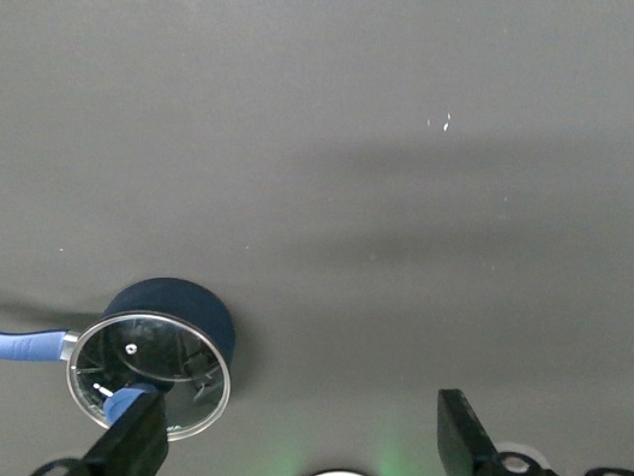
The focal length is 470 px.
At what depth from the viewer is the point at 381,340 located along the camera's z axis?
0.588m

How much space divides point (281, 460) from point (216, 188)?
41.5cm

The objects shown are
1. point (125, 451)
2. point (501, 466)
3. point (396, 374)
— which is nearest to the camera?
point (501, 466)

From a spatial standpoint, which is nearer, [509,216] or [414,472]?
[509,216]

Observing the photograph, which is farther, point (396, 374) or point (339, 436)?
point (339, 436)

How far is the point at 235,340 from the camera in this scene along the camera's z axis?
58.7 centimetres

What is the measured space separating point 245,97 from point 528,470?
434 millimetres

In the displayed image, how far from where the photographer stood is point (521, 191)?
0.512 metres

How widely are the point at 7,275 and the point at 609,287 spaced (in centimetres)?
72.2

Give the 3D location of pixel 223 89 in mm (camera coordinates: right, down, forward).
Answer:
(-92, -147, 467)

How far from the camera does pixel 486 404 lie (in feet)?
2.074

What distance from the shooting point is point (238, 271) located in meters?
0.548

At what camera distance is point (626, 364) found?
0.609 meters

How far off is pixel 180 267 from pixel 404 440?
397 mm

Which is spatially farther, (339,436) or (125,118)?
(339,436)

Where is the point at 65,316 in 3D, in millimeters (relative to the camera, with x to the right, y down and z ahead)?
(-304, 96, 569)

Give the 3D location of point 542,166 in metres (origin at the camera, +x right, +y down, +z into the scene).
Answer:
(0.247, -0.078, 0.500)

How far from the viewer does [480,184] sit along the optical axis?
50.9cm

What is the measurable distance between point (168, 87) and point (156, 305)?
22.6 centimetres

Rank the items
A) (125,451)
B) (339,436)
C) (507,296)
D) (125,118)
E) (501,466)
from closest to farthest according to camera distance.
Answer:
1. (501,466)
2. (125,451)
3. (125,118)
4. (507,296)
5. (339,436)

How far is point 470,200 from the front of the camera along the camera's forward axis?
51.5cm

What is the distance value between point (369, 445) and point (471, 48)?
0.532 m

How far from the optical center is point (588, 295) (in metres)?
0.565
